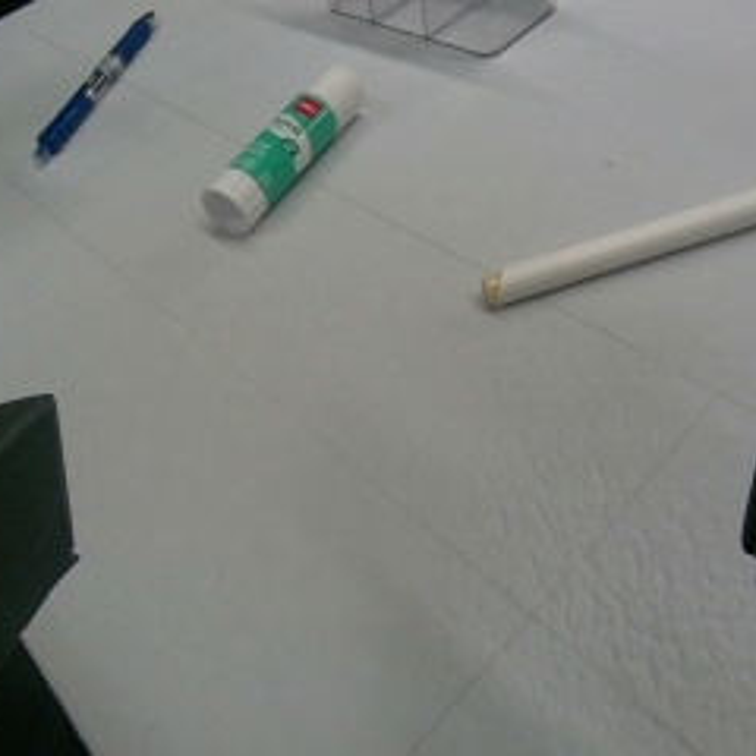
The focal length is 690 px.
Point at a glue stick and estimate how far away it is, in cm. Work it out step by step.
Position in the image: (285, 146)
Edges: (265, 129), (306, 169)
Size in the image = √((306 − 265)² + (169 − 129)²) = 57 px
Real size ≈ 2.4 cm
Depth = focal length × real size ÷ size in the image = 690 × 2.4 ÷ 57 = 29.1 cm
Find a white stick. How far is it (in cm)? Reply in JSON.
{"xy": [681, 231], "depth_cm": 24.0}
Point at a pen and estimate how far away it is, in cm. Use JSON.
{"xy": [96, 83], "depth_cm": 39.9}
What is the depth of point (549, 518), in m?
0.197
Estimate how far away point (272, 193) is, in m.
0.297
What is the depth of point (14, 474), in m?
0.075
